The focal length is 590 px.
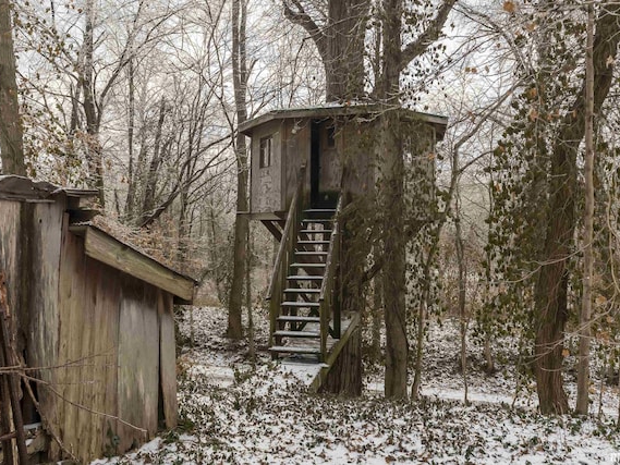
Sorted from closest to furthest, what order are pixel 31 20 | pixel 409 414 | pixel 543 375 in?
pixel 409 414 < pixel 543 375 < pixel 31 20

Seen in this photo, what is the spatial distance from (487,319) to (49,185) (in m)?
7.04

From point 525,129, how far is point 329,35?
6.91 meters

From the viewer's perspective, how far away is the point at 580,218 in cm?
870

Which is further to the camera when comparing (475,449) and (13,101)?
(13,101)

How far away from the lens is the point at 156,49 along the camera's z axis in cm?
2078

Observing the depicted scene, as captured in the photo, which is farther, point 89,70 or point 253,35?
point 253,35

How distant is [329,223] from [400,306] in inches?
114

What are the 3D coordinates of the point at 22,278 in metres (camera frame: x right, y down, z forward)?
(-2.48, 0.40, 5.01)

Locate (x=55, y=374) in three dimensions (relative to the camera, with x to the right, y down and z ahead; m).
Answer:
(-2.30, 1.28, 5.23)

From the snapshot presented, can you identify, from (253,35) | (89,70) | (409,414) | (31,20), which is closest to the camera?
(409,414)

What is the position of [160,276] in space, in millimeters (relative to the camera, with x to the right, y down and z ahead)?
(-1669, 487, 6520)

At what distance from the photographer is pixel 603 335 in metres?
7.97

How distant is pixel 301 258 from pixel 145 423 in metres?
6.97

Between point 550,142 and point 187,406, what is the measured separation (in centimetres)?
721

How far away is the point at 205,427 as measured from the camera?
23.3ft

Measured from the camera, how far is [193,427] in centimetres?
704

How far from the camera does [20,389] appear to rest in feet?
15.9

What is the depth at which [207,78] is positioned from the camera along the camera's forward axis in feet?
71.2

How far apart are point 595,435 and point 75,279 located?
655 centimetres

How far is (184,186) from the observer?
19819 mm

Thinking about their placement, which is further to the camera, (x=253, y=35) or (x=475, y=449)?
(x=253, y=35)

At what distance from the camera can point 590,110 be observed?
7.94 m
